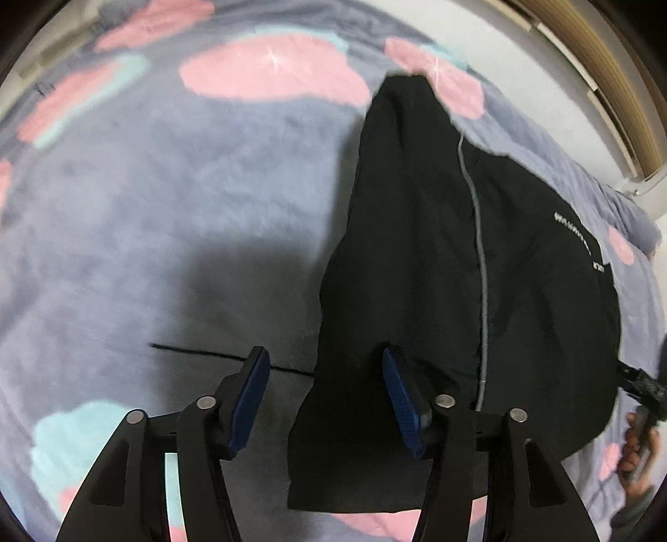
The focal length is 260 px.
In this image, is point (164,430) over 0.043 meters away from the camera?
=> Yes.
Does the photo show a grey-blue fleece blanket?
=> Yes.
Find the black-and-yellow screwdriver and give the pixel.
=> Black-and-yellow screwdriver not found.
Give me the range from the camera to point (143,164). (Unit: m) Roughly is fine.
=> 0.13
